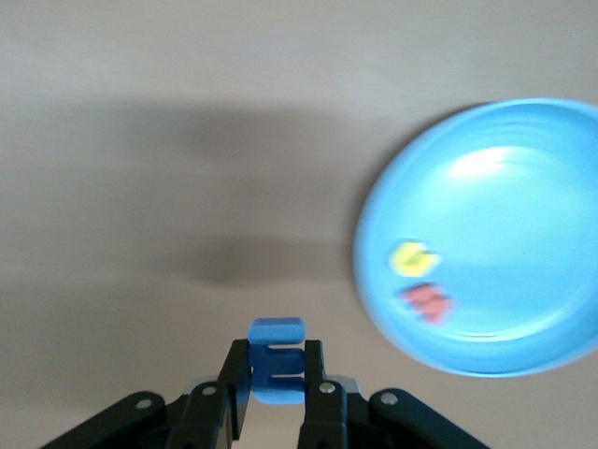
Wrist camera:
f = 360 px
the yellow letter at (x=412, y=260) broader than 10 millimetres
Yes.
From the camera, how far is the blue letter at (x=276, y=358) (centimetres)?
The camera is 14.4 centimetres from the blue letter at (x=276, y=358).
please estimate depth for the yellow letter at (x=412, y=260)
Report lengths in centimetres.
Maybe 25.8 centimetres.
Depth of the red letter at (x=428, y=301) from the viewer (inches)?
The camera is 10.5 inches from the red letter at (x=428, y=301).
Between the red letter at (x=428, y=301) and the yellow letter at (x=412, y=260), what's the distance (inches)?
They're about 1.4 inches apart.
